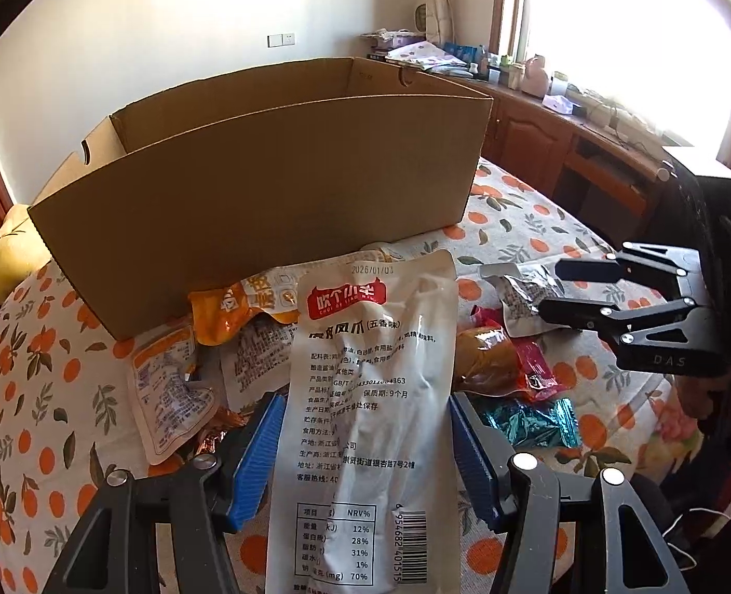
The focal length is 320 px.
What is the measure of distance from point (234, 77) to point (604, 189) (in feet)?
4.035

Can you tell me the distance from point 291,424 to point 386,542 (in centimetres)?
5.4

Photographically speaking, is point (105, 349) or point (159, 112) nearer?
point (105, 349)

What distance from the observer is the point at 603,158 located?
0.920 meters

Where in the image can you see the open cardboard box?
[274, 171]

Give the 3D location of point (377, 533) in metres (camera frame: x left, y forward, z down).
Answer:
(-0.004, 0.077, 0.070)

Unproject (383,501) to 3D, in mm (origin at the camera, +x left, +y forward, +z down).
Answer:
(-5, 83, 62)

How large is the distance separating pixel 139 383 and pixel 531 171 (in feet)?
4.728

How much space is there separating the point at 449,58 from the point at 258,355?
1.902 metres

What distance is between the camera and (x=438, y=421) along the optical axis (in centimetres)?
10.0

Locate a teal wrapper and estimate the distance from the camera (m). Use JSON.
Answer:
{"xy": [533, 426], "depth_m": 0.138}

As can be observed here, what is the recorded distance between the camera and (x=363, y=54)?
1.674m

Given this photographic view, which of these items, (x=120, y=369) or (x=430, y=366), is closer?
(x=430, y=366)

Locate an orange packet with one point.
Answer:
(227, 306)

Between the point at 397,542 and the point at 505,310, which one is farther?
the point at 505,310

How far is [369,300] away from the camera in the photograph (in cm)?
13.1

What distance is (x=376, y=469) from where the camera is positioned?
0.286ft

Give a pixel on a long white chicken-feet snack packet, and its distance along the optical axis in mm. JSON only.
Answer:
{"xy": [367, 420], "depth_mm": 98}

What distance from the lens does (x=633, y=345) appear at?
12.2 cm

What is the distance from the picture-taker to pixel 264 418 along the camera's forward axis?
9.3 cm

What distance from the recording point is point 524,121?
1.072m
